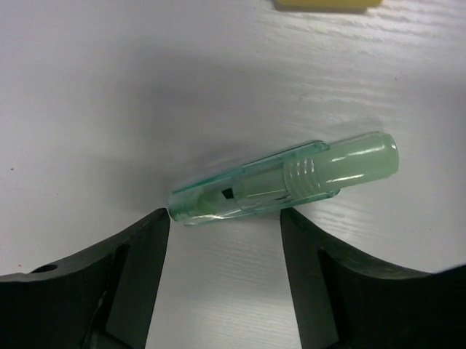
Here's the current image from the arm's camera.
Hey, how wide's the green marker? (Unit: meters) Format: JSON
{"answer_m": 0.026}

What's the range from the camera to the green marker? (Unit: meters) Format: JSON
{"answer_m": 0.131}

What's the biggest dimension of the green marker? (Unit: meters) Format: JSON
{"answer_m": 0.113}

